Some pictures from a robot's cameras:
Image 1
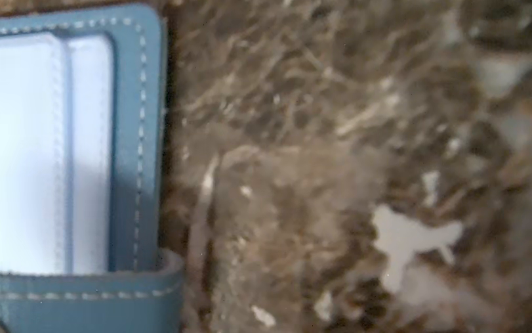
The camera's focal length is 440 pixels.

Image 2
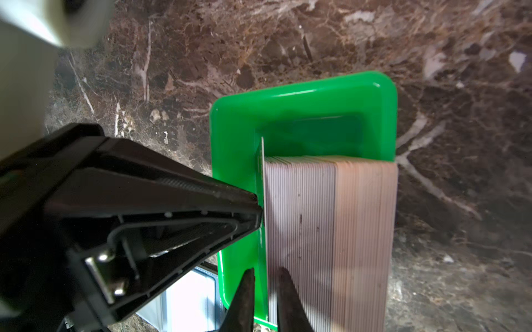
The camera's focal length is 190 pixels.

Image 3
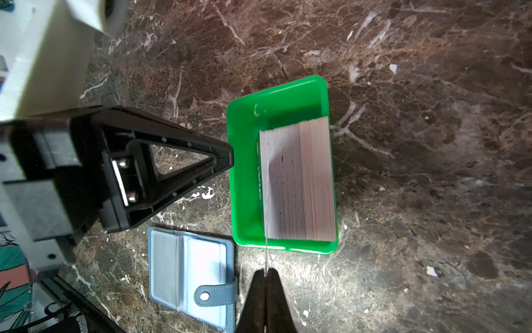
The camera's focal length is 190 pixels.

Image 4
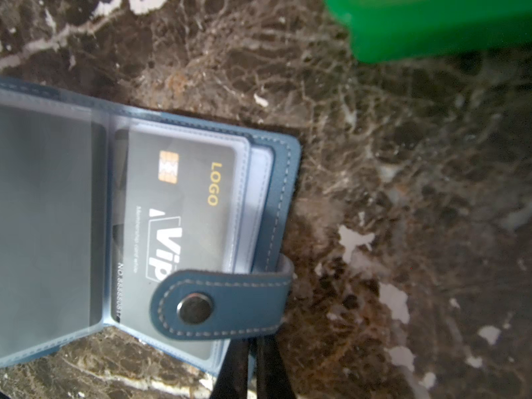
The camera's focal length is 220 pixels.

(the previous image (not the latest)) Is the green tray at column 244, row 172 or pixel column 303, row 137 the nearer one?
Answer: pixel column 303, row 137
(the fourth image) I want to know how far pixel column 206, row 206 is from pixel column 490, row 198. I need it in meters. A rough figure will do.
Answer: 0.09 meters
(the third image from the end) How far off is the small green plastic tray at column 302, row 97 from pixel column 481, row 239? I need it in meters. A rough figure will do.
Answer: 0.12 meters
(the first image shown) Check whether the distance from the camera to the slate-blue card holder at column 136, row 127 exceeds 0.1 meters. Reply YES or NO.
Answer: NO
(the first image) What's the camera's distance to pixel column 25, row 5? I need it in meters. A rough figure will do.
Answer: 0.08 meters
